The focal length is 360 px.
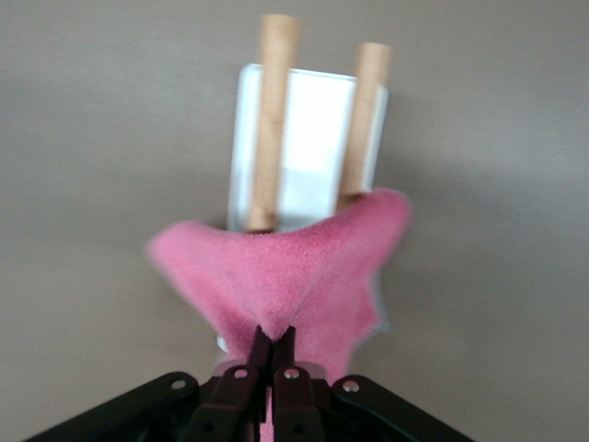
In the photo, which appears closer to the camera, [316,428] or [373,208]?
[316,428]

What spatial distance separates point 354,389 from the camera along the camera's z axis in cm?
10.8

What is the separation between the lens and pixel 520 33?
0.26 m

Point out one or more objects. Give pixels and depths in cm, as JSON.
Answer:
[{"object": "tray", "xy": [307, 129], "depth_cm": 27.0}, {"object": "cloth", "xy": [286, 267], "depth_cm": 15.8}]

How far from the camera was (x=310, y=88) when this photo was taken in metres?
0.26

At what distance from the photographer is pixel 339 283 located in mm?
182

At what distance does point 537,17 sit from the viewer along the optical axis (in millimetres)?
256

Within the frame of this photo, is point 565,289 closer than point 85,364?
Yes

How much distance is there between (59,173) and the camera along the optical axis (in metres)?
0.29

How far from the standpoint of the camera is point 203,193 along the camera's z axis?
29.0 cm

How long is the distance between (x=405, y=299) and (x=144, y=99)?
0.885ft

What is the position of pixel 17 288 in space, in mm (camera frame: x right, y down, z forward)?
(-248, 56, 313)

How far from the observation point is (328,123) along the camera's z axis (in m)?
0.27

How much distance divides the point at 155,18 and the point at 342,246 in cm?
22.2

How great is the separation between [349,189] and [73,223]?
243 millimetres

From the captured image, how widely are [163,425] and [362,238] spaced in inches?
4.65

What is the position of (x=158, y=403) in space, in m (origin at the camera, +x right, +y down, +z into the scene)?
(-0.040, 0.051, 0.101)

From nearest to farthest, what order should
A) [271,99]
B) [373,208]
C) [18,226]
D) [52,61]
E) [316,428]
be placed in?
[316,428] → [271,99] → [373,208] → [52,61] → [18,226]
